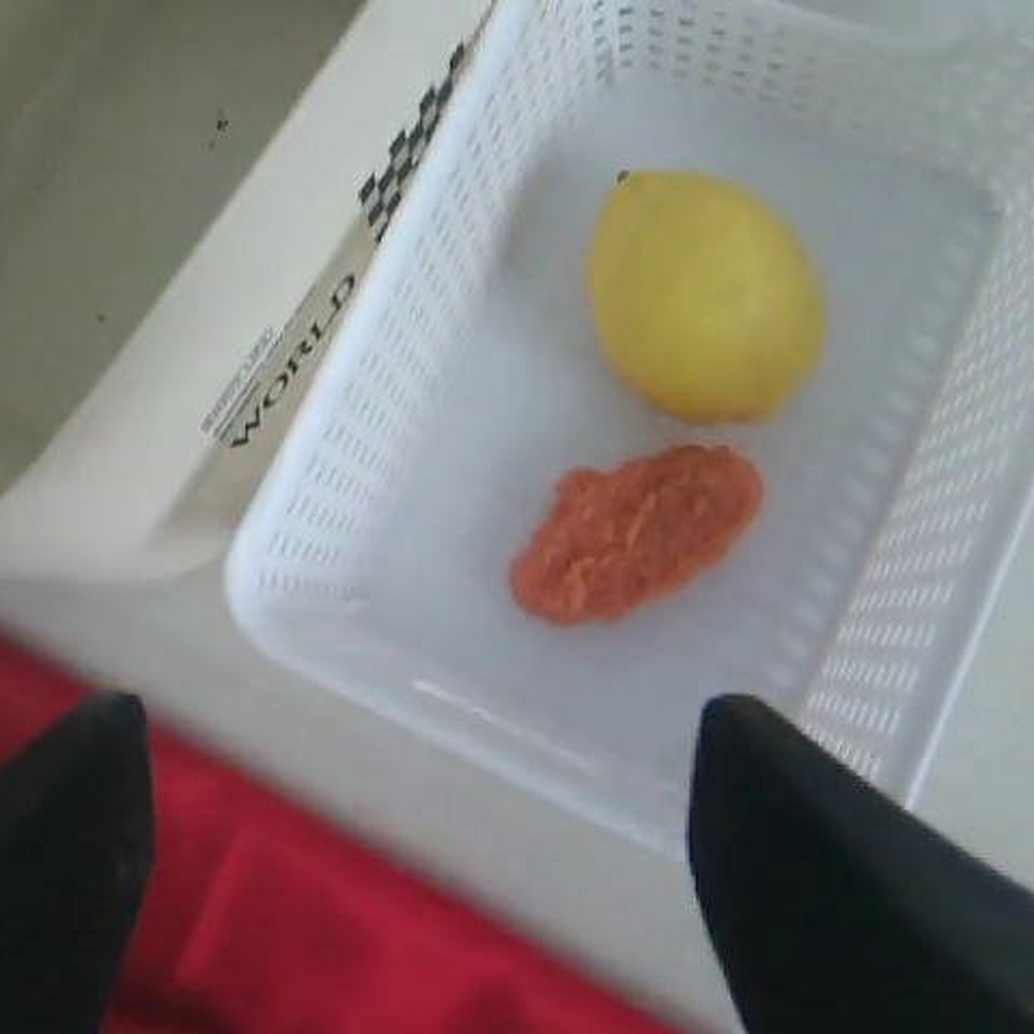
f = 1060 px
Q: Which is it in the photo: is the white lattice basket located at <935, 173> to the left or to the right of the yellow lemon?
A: right
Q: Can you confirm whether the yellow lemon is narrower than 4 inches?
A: Yes
